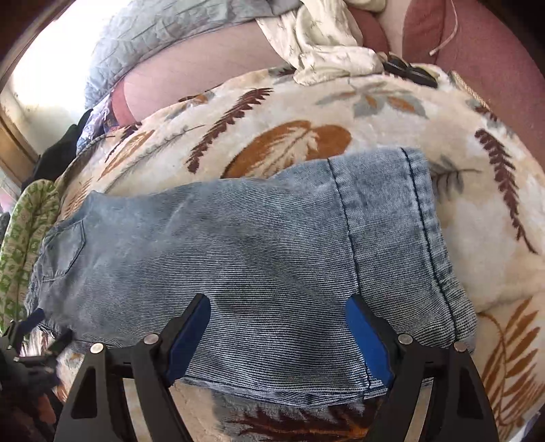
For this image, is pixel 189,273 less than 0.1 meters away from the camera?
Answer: no
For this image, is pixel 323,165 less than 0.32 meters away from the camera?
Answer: yes
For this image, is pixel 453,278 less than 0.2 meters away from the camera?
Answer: yes
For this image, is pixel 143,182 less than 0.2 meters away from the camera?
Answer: no
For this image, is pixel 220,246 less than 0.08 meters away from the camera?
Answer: no
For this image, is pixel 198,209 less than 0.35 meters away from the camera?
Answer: yes
